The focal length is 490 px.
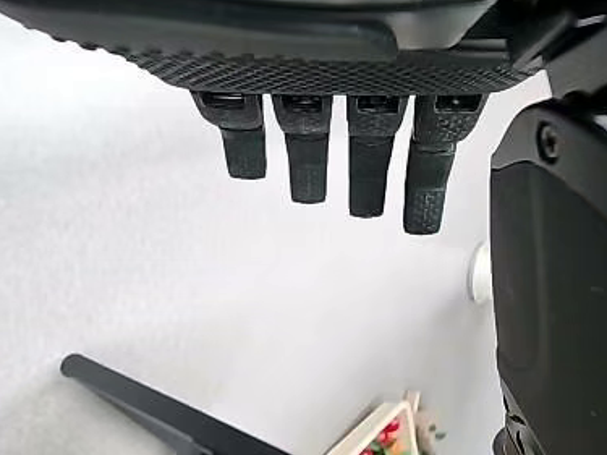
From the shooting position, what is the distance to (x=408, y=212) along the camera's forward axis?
169 millimetres

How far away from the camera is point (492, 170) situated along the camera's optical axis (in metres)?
0.081

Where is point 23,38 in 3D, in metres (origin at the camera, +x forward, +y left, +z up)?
(0.573, 0.312, 0.212)

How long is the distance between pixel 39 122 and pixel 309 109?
1.858 feet

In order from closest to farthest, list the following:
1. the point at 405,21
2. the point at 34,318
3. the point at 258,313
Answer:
the point at 405,21
the point at 34,318
the point at 258,313

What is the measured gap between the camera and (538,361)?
7.5 cm

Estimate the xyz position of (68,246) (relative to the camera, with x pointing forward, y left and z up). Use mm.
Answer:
(632, 292, -24)

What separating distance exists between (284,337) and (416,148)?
0.861m

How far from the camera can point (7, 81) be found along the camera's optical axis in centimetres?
56.4

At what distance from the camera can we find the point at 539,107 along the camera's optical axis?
6.6cm

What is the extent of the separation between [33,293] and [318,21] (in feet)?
2.102

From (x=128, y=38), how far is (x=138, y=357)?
727mm

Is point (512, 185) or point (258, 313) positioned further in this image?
point (258, 313)

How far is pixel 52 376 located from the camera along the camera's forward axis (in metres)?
0.625

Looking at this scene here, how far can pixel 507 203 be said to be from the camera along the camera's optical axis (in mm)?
78

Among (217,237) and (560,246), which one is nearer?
(560,246)

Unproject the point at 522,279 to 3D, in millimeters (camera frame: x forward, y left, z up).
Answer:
(76, -35, -8)

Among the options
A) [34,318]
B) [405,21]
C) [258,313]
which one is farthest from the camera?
[258,313]

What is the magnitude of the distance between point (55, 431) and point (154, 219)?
0.301 metres

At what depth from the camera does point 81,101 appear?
63.1 centimetres

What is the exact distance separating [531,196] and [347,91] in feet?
0.137

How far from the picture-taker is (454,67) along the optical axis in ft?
0.262
